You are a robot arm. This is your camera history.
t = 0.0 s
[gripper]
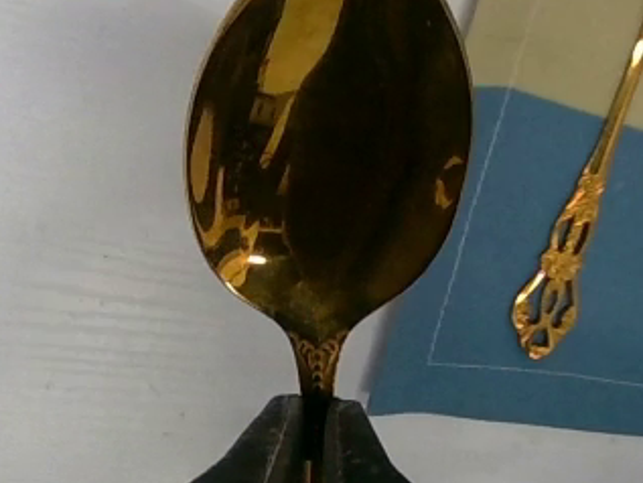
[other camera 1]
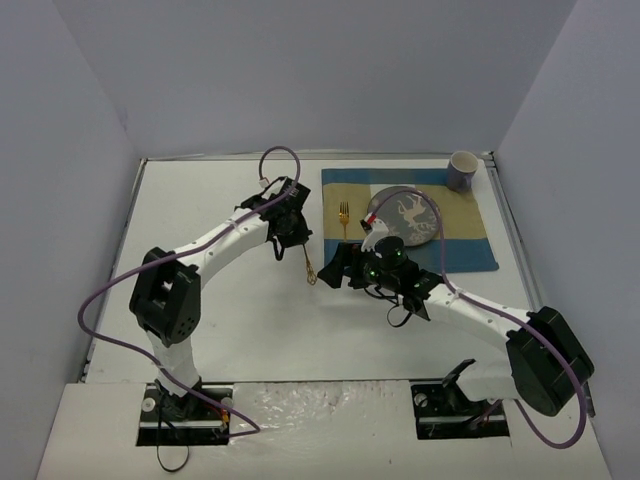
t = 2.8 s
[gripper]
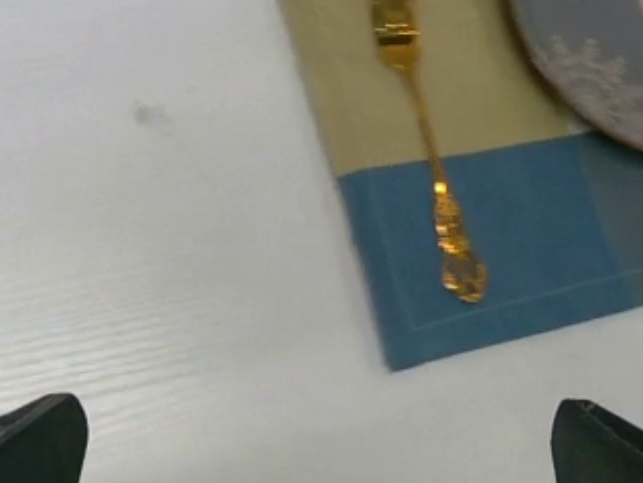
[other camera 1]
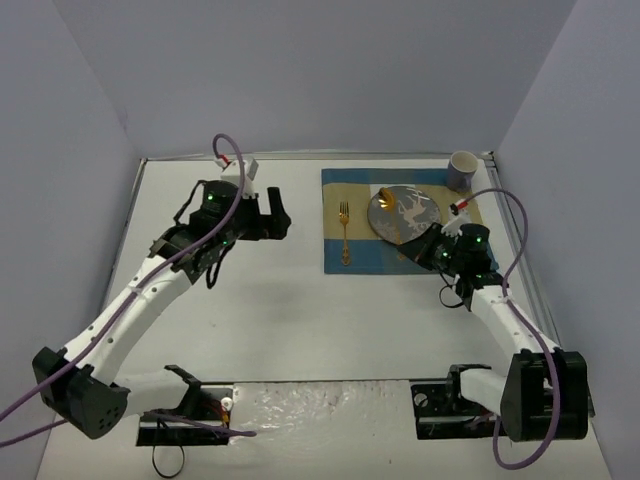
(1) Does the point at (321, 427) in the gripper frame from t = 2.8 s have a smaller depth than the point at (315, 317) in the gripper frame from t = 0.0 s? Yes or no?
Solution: no
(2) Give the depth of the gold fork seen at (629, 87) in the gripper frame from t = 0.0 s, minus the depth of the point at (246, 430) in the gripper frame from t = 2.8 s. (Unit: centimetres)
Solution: -13.0 cm
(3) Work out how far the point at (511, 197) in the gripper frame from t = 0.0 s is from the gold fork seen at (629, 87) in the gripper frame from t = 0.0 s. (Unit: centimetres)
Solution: 5.1 cm
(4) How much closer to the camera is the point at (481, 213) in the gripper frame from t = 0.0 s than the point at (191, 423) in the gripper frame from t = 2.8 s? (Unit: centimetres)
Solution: 12.7 cm
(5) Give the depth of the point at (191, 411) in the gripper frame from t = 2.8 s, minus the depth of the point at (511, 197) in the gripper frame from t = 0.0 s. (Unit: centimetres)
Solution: 12.7 cm
